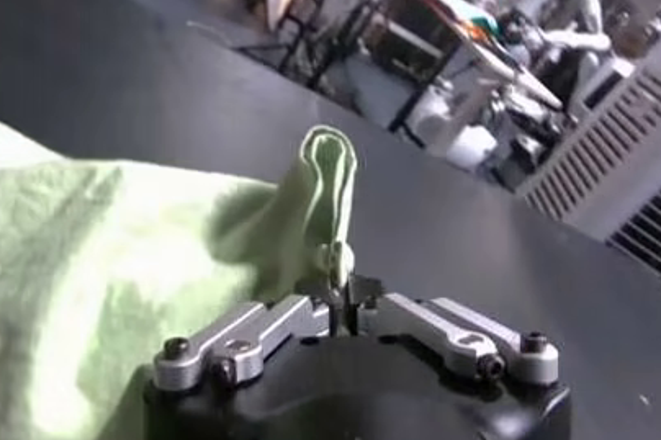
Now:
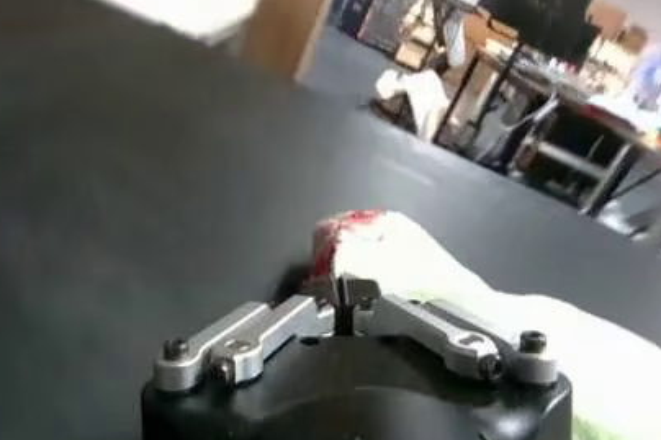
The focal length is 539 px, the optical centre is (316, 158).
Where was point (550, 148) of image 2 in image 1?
[397, 26]
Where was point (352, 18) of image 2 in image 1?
out of view
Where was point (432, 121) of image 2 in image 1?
out of view
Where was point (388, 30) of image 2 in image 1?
out of view
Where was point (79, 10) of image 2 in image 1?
out of view
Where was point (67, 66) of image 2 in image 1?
out of view
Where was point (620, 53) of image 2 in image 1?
out of view
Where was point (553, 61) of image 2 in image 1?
out of view
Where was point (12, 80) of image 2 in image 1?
out of view
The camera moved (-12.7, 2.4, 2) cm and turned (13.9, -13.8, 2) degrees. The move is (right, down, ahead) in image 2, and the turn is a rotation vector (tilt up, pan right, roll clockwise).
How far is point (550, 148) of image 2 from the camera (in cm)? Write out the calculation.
Same point in image 1: (397, 26)
Lens distortion: small
Without the rotation = (397, 26) rotated by (-13.9, 13.8, -2) degrees = (531, 151)
Shift in x = 531 - 550 = -19 px
Pixels from centre = 531 - 316 = 215 px
Depth = (focal length * move right - pixels from centre * move ahead) / shift = (539 * (-12.7) - 215 * 2) / (-19) = (-6845.3 - 430) / (-19) = -7275.3 / (-19) = 382.9 cm
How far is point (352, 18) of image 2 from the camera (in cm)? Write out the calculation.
Same point in image 1: out of view, so can't triangulate
Depth by eye ~ 671.9 cm
